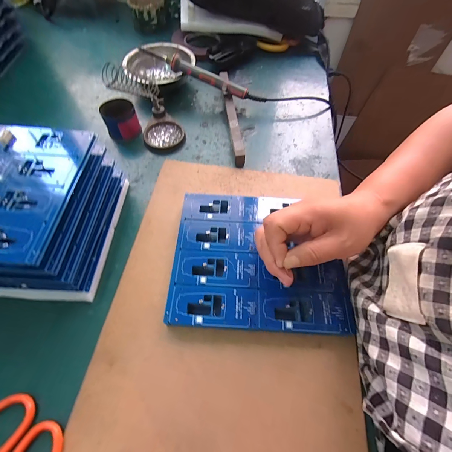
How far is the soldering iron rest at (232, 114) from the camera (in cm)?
42.7
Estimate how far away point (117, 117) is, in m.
0.376
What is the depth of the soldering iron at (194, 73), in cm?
42.7
